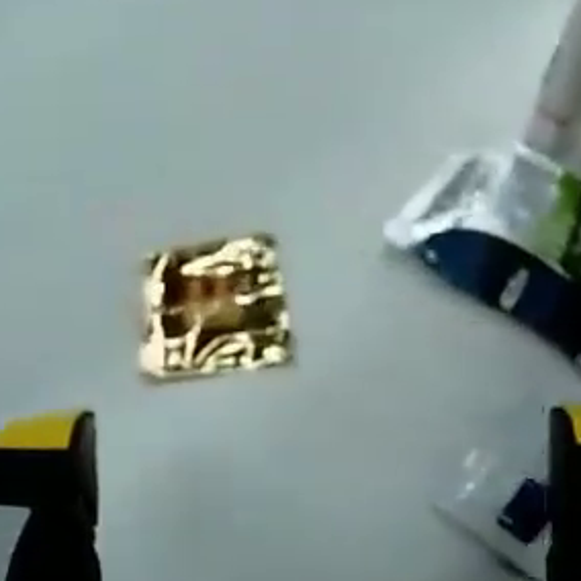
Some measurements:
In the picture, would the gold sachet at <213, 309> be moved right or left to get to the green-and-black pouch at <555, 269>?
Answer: right
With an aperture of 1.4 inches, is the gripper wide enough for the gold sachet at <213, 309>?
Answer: no
